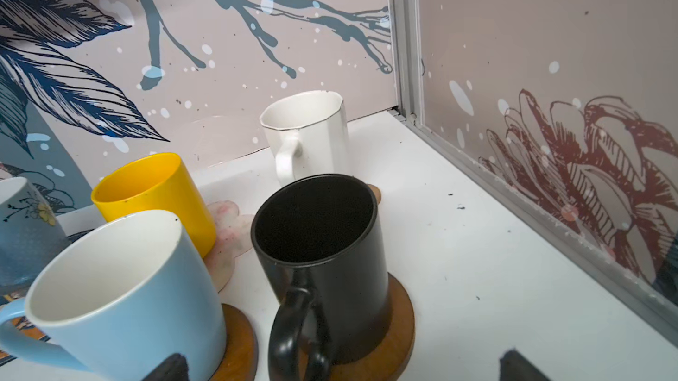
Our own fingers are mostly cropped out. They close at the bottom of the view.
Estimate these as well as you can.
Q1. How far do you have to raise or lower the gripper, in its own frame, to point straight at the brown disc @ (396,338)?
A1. down 101 millimeters

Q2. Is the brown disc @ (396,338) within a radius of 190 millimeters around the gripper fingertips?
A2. yep

